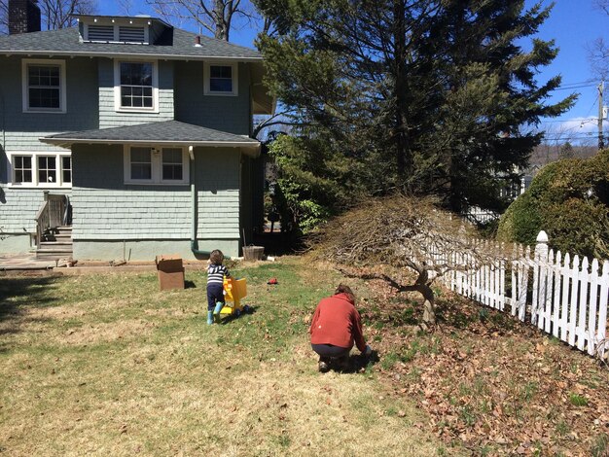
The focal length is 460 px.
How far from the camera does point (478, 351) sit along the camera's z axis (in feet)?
20.0

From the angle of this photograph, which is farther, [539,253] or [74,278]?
[74,278]

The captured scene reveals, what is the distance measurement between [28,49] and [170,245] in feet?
24.8

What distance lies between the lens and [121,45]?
14922 mm

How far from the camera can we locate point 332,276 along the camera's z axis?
9.84 m

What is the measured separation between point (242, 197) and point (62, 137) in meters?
5.48

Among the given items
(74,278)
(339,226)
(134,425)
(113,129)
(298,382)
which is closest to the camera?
(134,425)

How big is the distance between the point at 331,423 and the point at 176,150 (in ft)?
35.4

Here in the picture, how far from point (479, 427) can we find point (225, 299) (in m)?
4.58

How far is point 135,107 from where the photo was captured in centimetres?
1466

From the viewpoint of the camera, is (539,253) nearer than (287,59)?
Yes

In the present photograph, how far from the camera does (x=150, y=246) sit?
13.4 m

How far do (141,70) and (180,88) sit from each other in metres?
1.30

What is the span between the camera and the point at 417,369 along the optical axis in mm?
5535

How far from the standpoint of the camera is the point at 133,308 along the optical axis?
8617mm

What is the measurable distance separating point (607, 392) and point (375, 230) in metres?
3.15

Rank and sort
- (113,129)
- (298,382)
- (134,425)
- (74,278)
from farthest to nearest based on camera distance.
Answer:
1. (113,129)
2. (74,278)
3. (298,382)
4. (134,425)

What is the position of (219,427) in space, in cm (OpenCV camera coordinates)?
(-82, 191, 446)

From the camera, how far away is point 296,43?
13.2 meters

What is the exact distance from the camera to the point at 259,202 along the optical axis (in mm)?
21047

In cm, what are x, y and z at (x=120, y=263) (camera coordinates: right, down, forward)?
(-504, 95, 1268)

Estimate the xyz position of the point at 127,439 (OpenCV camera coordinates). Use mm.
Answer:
(-1630, 1944, 4277)

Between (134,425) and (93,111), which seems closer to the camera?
(134,425)
